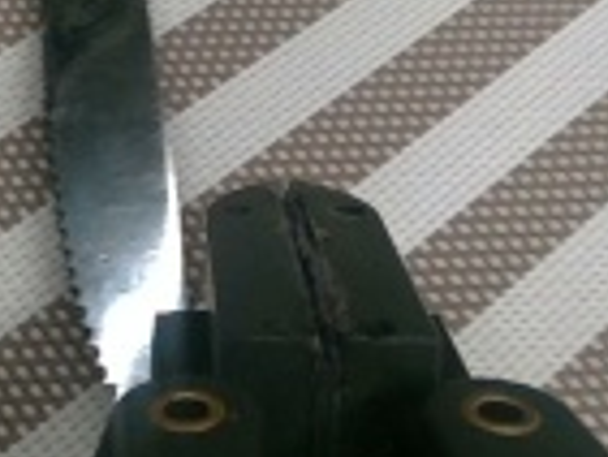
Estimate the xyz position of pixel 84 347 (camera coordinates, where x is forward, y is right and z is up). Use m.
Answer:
(0.111, -0.027, -0.014)

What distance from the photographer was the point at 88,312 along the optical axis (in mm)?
111

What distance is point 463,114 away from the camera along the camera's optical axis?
131 mm

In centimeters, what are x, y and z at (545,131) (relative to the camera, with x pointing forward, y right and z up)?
(13.2, 3.3, 1.3)

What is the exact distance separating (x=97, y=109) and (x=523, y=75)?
6.0 centimetres

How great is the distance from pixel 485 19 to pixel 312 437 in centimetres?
8.1

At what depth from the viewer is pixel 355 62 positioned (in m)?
0.132

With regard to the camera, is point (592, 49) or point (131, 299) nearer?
point (131, 299)

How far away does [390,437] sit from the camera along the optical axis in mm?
79

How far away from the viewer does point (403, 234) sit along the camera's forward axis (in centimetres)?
12.3

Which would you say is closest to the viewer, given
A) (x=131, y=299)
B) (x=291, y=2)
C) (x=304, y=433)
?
(x=304, y=433)

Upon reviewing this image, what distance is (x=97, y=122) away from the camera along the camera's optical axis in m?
0.120

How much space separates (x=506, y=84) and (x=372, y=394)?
0.069 metres

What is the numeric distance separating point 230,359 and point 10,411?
0.139 ft

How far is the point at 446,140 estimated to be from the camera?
0.424ft

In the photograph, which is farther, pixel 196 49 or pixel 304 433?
pixel 196 49

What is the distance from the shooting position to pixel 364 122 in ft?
0.422

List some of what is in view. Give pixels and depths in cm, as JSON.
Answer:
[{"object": "knife", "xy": [109, 118], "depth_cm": 12.0}]
